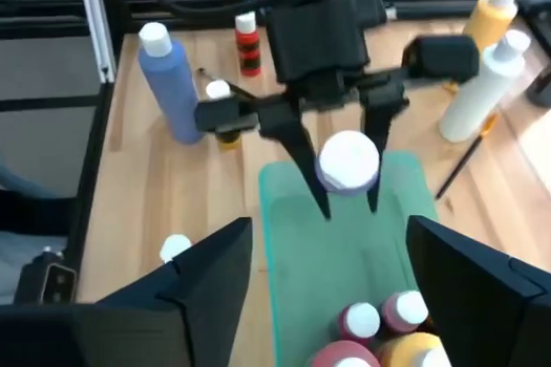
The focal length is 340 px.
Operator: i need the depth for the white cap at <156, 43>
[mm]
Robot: 341 mm
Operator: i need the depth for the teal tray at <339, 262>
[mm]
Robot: 397 mm
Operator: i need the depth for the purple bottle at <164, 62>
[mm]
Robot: 352 mm
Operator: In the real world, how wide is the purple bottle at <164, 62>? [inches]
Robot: 1.8 in
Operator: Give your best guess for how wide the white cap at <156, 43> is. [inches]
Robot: 1.1 in
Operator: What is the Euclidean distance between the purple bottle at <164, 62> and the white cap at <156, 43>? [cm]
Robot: 1.9 cm
